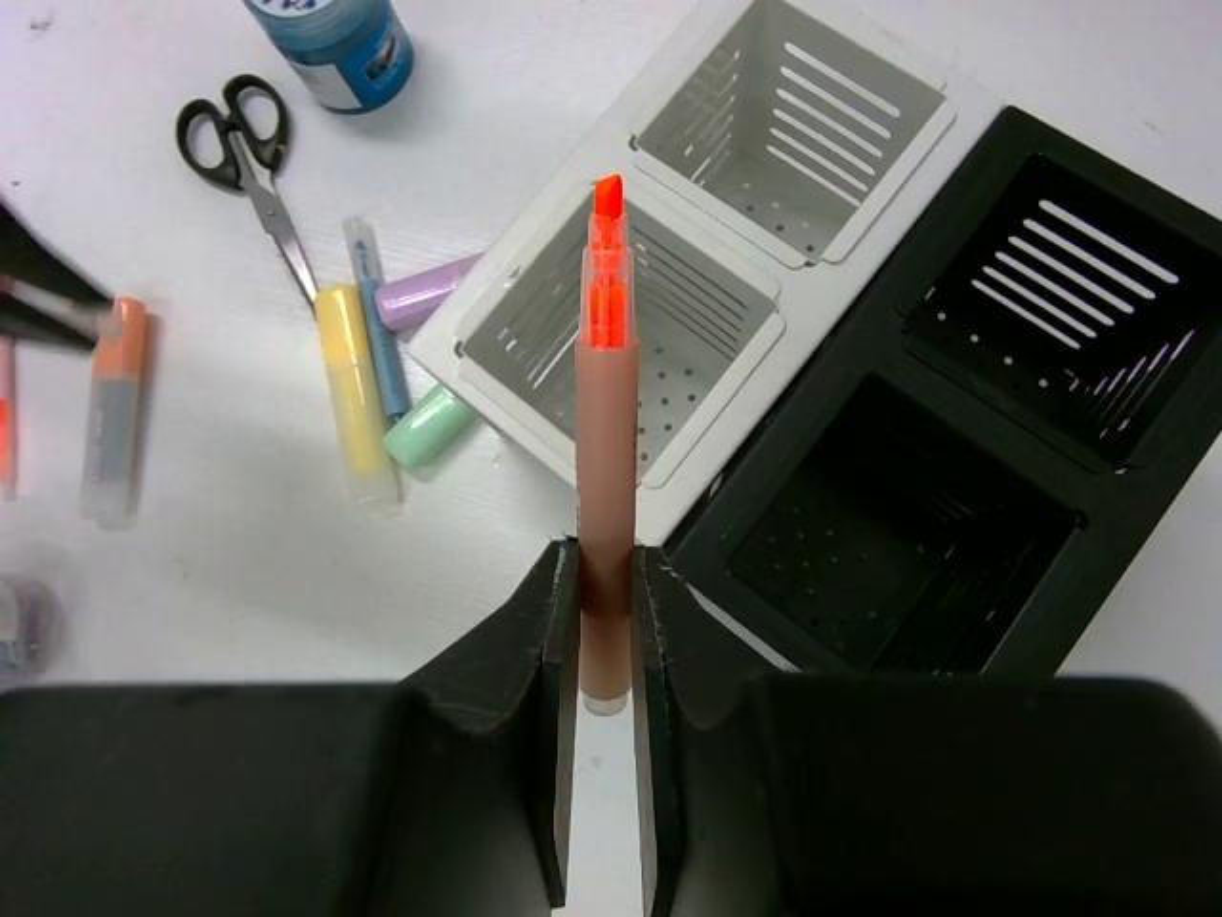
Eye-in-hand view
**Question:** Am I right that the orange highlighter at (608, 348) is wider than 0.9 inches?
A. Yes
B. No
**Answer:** B

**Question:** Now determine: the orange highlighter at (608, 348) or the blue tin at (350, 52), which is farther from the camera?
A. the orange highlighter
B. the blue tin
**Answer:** B

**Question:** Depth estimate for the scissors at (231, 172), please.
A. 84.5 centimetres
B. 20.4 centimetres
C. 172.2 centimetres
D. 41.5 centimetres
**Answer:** D

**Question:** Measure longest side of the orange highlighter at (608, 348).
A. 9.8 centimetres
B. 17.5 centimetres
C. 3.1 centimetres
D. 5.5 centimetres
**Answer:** A

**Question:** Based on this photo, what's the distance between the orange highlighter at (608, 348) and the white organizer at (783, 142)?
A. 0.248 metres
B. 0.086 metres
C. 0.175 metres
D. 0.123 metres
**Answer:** A

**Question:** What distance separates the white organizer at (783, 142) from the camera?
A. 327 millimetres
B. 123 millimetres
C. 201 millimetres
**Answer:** A

